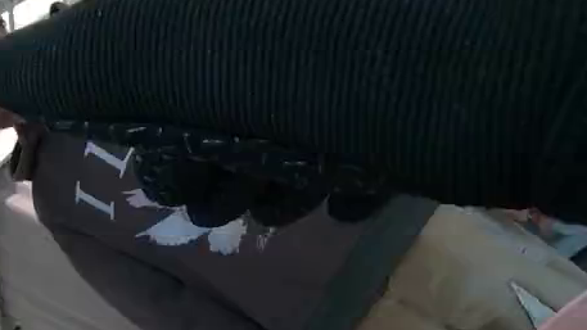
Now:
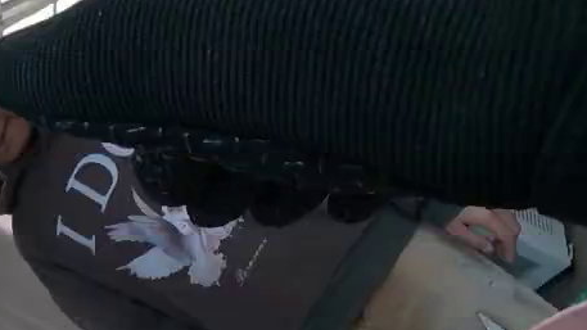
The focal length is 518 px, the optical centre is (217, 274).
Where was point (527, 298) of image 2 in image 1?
[561, 266]
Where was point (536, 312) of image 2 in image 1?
[571, 281]
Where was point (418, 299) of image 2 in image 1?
[446, 267]
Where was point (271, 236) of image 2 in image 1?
hidden
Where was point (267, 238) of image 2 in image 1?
hidden
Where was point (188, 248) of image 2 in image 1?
hidden
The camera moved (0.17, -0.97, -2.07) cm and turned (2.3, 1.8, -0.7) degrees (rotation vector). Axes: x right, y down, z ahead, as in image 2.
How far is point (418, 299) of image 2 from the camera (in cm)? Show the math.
Same point in image 1: (446, 267)
Lens distortion: small
Without the rotation = (446, 267) rotated by (-2.3, -1.8, 0.7) degrees = (427, 290)
Parallax in x = 427 − 418 = 9 px, too small to triangulate
Depth by eye ≈ 54.6 cm
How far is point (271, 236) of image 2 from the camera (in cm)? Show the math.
Same point in image 1: hidden, so can't triangulate
Depth by eye ≈ 55.4 cm
